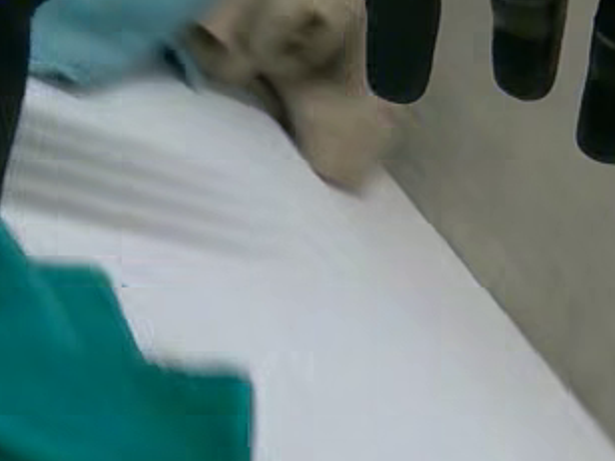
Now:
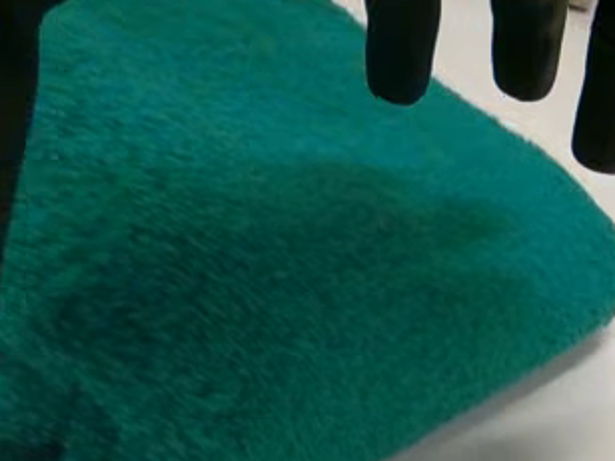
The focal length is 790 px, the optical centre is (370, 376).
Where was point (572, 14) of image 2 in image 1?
[344, 197]
